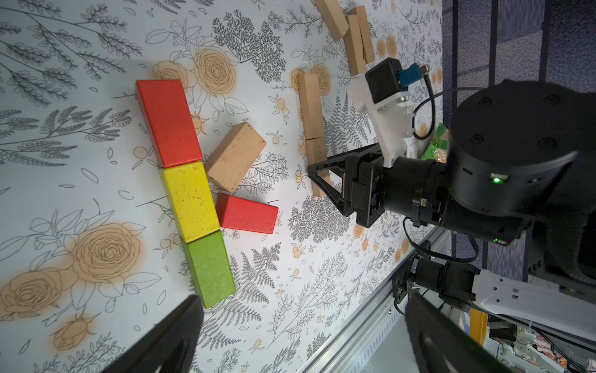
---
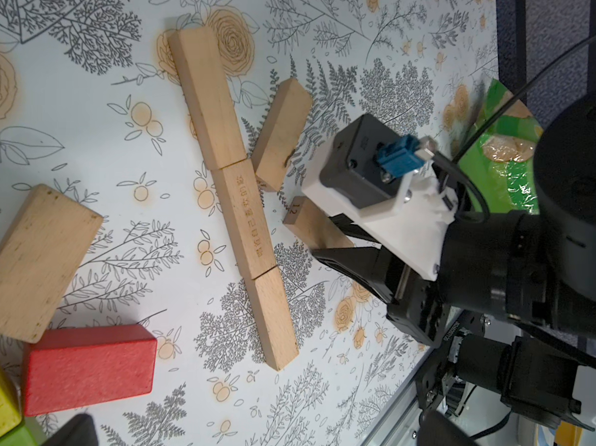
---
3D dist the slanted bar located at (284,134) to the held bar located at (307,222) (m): 0.07
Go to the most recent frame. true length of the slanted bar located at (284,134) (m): 0.08
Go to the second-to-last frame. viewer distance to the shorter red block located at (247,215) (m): 0.21
